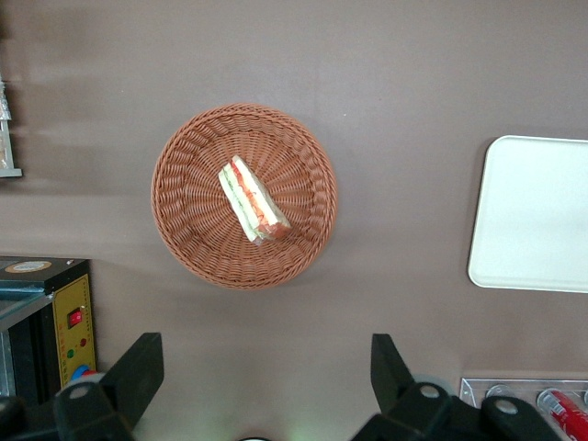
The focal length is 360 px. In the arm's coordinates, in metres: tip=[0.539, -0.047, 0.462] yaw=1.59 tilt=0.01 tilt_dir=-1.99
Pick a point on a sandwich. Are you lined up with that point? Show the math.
Sandwich: at (264, 222)
Where the gripper would land: (290, 213)
Error right in the image ~ -0.035 m
Error up in the image ~ 0.002 m
Image right, in the arm's axes = (cos(yaw), sin(yaw)) = (cos(1.59), sin(1.59)) = (-0.019, 1.000)
Image up, in the arm's axes = (-sin(yaw), cos(yaw)) = (-1.000, -0.019)
Move = error right * image right + error up * image up = -0.035 * (-0.019, 1.000) + 0.002 * (-1.000, -0.019) = (-0.001, -0.035) m
Goal = tip + move = (0.539, -0.047) + (-0.001, -0.035) = (0.538, -0.082) m
Distance to move = sqrt((-0.001)**2 + (-0.035)**2) = 0.035 m
Lined up (within 0.02 m)? 0.035 >= 0.02, so no
